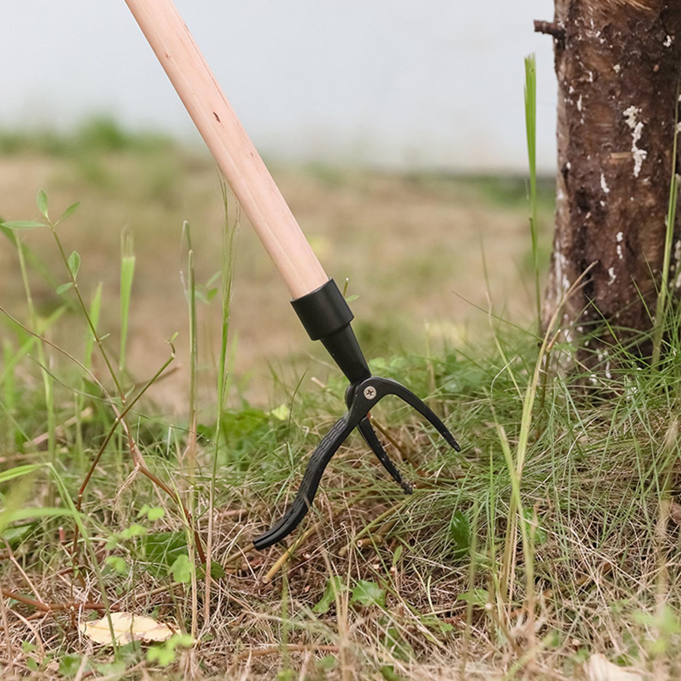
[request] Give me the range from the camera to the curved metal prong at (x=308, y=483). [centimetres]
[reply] ~80.7 centimetres
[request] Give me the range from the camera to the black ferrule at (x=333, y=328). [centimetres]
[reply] ~79.6 centimetres
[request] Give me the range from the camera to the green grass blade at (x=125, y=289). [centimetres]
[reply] ~97.0 centimetres
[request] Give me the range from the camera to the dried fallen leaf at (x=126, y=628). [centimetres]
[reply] ~78.3 centimetres
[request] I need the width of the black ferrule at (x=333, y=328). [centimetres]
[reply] ~3.1 centimetres
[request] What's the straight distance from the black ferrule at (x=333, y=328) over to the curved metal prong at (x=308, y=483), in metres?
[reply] ~0.110 metres
